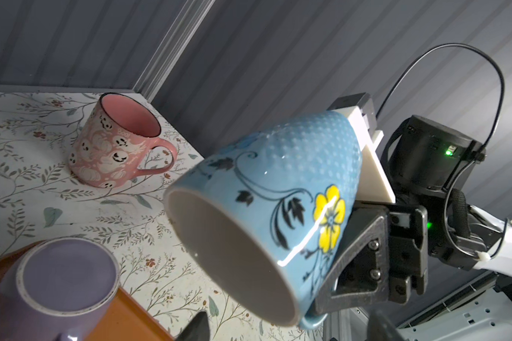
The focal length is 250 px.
From the camera, which is not to the left of the other, the purple mug at (45, 297) or the yellow flower at (330, 217)?
The yellow flower.
Which of right or left would make the claim 'the pink mug at (115, 142) isn't on the gripper's ___' a lie, judging by the camera view?
Left.
If the centre marker had to be moved to sit on the pink mug at (115, 142), should the marker go right or left?
Left.
Considering only the pink mug at (115, 142) and the purple mug at (45, 297), is the pink mug at (115, 142) in the foreground or the background?
The background.
If the yellow flower at (330, 217) and the purple mug at (45, 297) were swept leftward together in the camera's view, which of the yellow flower at (330, 217) or the purple mug at (45, 297) would be at the back, liable to be bumped from behind?
The yellow flower.
